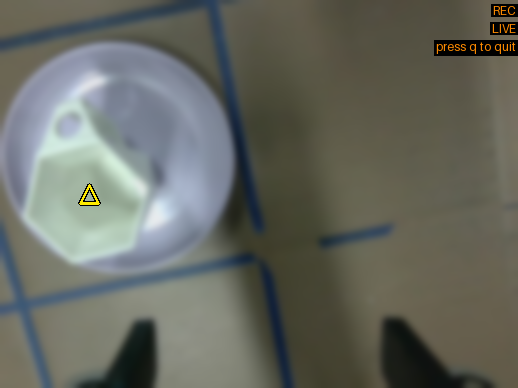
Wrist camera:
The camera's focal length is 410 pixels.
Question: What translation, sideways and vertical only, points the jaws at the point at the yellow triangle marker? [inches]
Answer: Left by 5.8 inches; up by 1.0 inches.

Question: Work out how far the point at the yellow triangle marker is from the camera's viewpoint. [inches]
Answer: 14.3 inches.

